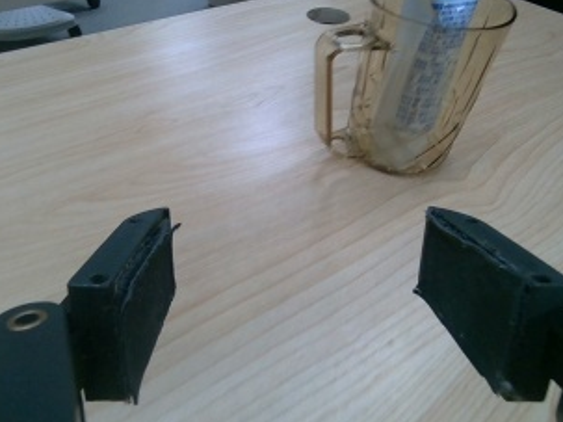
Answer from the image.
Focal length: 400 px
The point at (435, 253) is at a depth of 9.7 cm.
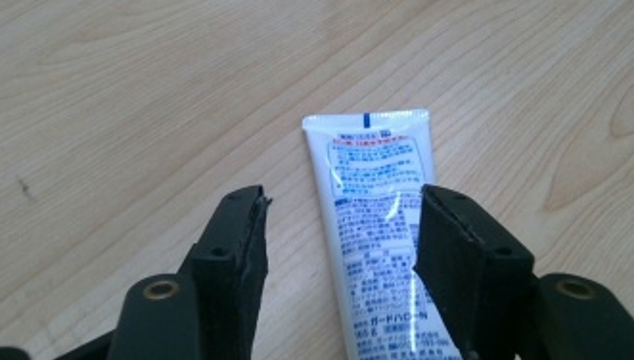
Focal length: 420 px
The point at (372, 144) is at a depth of 19.5 cm.
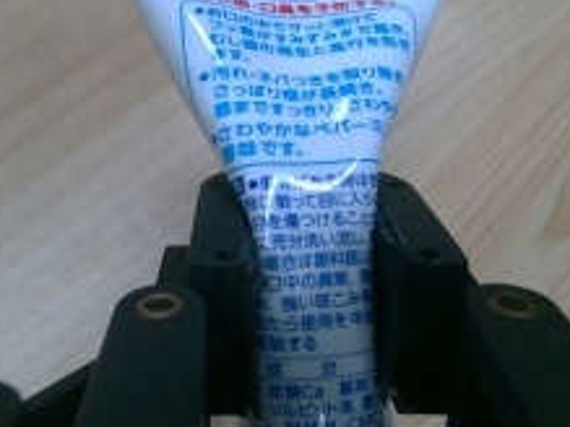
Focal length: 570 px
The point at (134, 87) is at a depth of 17.1 cm.
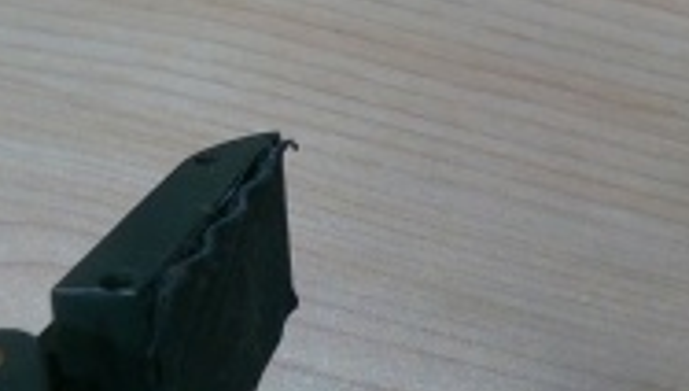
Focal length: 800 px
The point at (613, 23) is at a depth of 16.9 cm.
